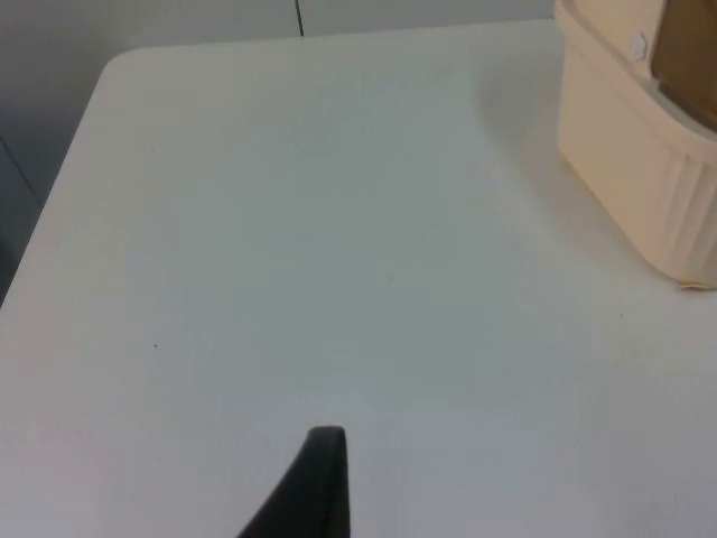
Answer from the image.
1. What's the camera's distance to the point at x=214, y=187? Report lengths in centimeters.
The camera is 59 centimeters from the point at x=214, y=187.
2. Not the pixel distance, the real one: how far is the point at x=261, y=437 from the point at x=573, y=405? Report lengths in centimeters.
About 19 centimeters, straight-line.
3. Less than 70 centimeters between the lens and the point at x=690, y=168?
Yep
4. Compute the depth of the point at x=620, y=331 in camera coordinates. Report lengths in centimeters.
Estimated at 46 centimeters.
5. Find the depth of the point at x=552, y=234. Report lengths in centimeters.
Depth: 52 centimeters.
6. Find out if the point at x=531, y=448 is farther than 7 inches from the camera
Yep
